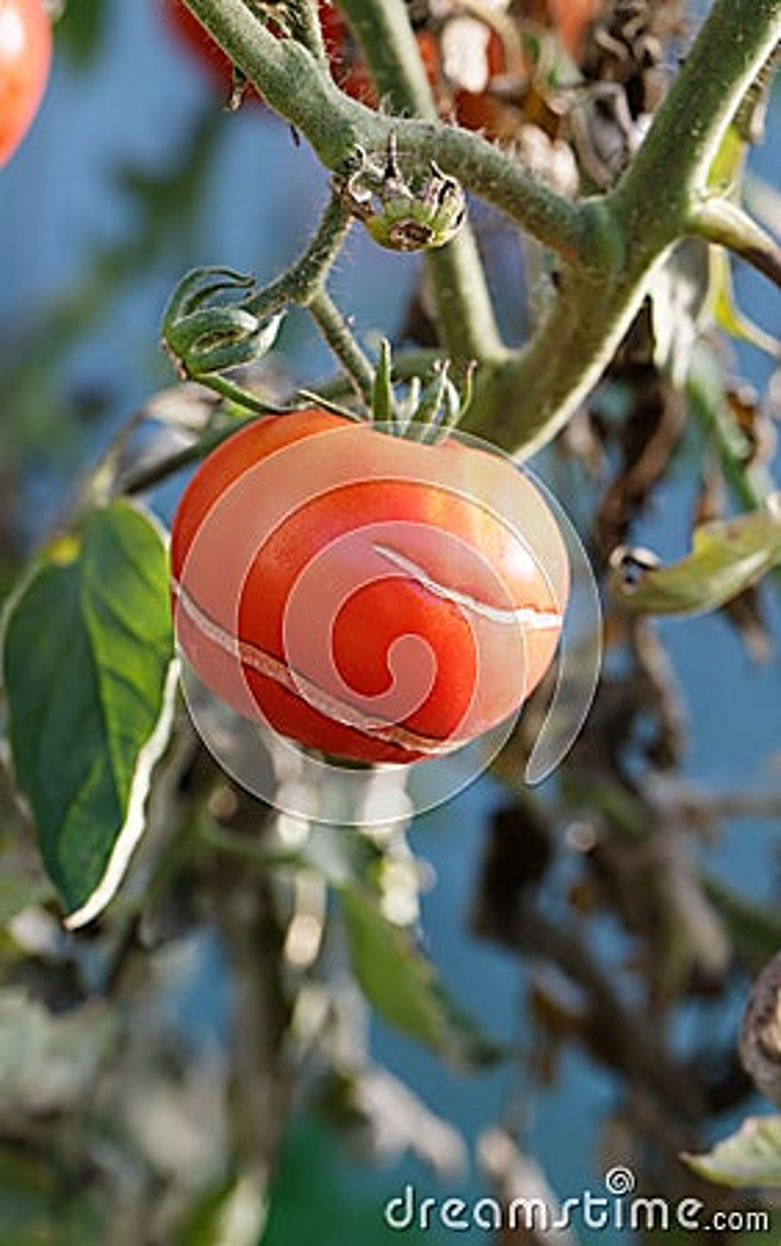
Depth of the green calyx located at (402, 203) from the viewer? 481 mm or so.
What's the additional depth of the surface at (59, 826) compared with the tomato located at (366, 585)? About 94 mm.
How far away does the surface at (364, 137) sit from the point where this was shot? Looks like 492 mm.
please estimate depth for the surface at (289, 585) Close to 509 mm.
How far into the scene is the surface at (84, 807), counting from the camera? It's roughly 599 mm from the lens.
Give an estimate of the distance between the green calyx located at (402, 203) and the tomato located at (366, 585). Best guess: 65 mm.
